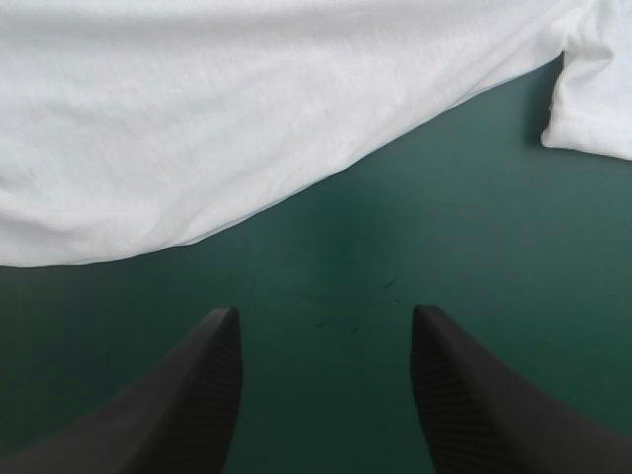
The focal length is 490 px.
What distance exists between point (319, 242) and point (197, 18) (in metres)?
0.124

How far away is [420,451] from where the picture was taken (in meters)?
0.269

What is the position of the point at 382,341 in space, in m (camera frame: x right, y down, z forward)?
(0.036, 0.068, 0.262)

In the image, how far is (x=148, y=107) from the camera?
24.7cm

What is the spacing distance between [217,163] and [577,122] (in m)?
0.179

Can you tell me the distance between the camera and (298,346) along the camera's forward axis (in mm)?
264

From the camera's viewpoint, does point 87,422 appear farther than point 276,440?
No

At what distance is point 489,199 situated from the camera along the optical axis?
0.251 meters

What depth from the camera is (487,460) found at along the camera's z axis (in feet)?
0.238

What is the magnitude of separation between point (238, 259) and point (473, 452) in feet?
0.631

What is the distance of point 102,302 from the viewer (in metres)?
0.263

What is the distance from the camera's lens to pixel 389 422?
0.267 m

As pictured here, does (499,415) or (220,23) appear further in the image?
(220,23)

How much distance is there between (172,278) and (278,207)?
69 millimetres

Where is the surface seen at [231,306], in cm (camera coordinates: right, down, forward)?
(-4.5, 5.0, 26.2)

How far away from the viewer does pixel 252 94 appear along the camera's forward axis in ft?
0.799

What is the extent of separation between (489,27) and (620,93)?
0.072 meters

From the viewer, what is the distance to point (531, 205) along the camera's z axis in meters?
0.251

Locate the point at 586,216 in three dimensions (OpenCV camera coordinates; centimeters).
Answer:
(13.8, 0.1, 25.1)

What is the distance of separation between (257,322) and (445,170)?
128 millimetres

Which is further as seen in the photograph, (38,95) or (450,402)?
(38,95)
